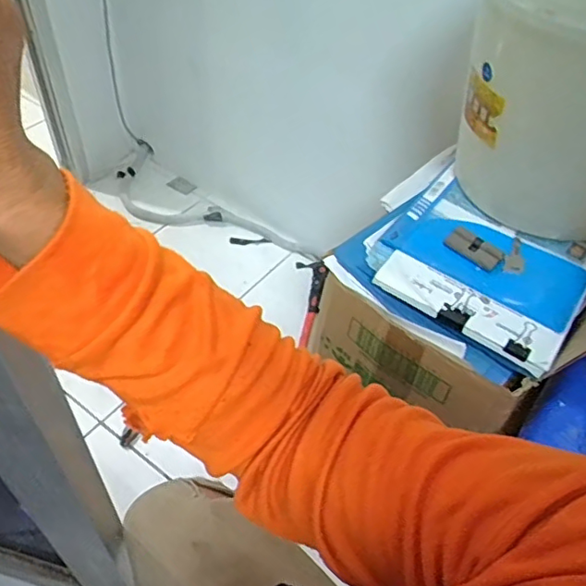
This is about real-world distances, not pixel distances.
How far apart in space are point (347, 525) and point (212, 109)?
1251 mm

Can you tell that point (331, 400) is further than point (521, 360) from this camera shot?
No

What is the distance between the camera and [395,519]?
0.30 m

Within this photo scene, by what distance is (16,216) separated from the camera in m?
0.24

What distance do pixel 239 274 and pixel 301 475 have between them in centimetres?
104.4

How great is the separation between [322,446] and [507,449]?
3.99 inches

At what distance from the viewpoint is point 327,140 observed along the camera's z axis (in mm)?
1246

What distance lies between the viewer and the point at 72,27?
1258 mm

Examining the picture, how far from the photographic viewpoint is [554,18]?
495 millimetres

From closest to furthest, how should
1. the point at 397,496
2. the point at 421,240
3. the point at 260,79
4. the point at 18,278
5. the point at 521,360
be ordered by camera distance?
1. the point at 18,278
2. the point at 397,496
3. the point at 521,360
4. the point at 421,240
5. the point at 260,79

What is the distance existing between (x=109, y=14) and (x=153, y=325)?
124.7cm

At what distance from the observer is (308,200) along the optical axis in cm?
143.8

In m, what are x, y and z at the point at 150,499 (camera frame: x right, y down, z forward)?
(-0.163, 0.236, 0.660)

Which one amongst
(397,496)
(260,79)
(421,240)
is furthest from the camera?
(260,79)

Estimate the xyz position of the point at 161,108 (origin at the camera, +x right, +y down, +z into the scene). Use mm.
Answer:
(-334, -467, 1466)

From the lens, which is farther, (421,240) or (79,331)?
(421,240)

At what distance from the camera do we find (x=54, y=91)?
1.34 meters

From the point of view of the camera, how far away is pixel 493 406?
0.63 metres

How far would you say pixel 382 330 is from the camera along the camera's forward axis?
2.214 feet

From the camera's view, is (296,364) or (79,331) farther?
(296,364)

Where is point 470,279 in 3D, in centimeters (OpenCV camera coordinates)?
(20.7, -1.6, 67.2)

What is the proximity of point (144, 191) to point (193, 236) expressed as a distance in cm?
21.2

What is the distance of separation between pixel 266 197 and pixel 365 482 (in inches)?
49.53
